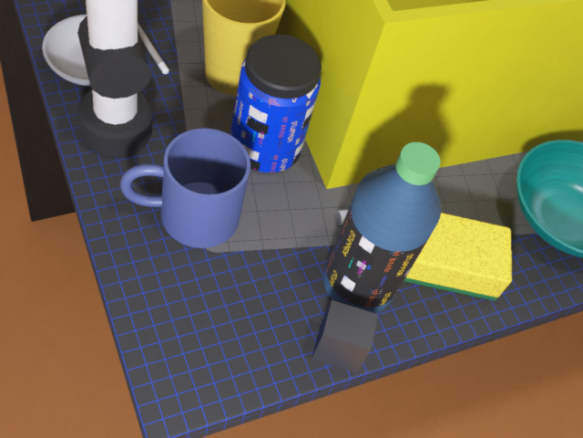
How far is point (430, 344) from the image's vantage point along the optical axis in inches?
27.95

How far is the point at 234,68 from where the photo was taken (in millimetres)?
793

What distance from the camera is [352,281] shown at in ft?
2.218

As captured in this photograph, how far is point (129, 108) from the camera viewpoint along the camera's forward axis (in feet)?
2.404

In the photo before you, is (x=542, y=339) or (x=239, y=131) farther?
(x=542, y=339)

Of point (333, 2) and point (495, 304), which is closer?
point (333, 2)

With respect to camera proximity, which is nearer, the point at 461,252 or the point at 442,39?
the point at 442,39

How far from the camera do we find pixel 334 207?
77.5 centimetres

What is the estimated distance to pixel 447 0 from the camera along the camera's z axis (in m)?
0.972

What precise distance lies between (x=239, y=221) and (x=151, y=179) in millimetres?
96

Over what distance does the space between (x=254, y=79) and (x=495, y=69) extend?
0.216 m

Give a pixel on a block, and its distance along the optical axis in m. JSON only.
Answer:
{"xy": [344, 337], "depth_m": 0.644}

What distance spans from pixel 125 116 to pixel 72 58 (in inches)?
5.07

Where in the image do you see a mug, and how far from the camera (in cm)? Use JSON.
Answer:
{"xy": [202, 173], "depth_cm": 74.8}

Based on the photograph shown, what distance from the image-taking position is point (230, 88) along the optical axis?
2.700ft

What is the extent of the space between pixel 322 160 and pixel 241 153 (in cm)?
11.5

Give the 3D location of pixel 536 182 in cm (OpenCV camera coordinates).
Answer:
(25.6, -3.8, 82.3)

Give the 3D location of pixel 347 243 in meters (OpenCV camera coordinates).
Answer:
(0.046, 0.020, 0.652)

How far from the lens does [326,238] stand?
2.471 feet
